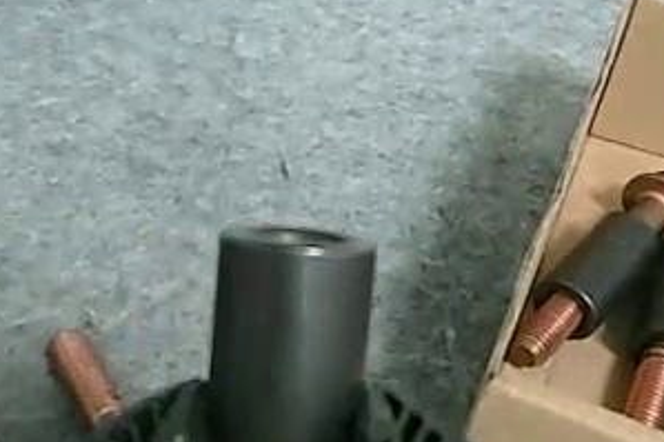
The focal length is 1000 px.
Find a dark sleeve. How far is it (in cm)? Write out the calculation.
Position in the image: (289, 378)
Endpoints: (210, 382), (363, 394)
Span in pixels = sqrt((363 - 210)**2 + (394 - 382)**2) = 153 px
True span ~ 1.9 cm
Depth = focal length * true span / span in pixels = 1000 * 1.9 / 153 = 12.4 cm
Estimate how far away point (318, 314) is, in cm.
11.9
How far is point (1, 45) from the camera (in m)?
0.31
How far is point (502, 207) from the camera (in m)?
0.28
